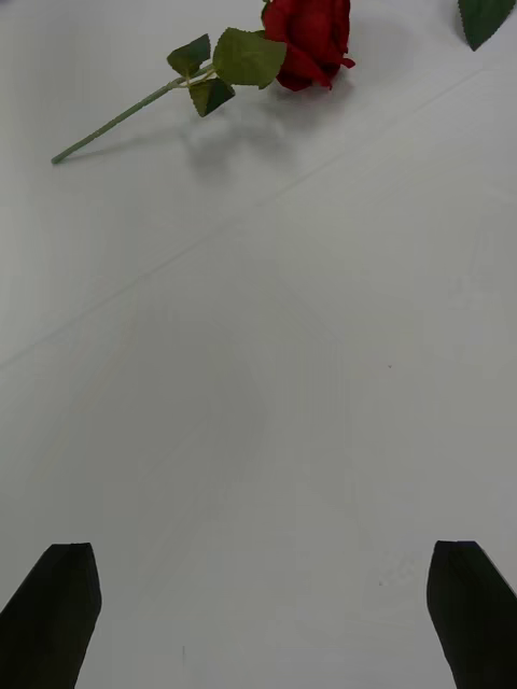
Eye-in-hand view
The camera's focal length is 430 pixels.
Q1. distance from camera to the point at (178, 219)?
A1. 0.358 m

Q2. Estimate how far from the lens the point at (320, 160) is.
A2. 0.323 m

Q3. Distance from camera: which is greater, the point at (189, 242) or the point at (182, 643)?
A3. the point at (189, 242)

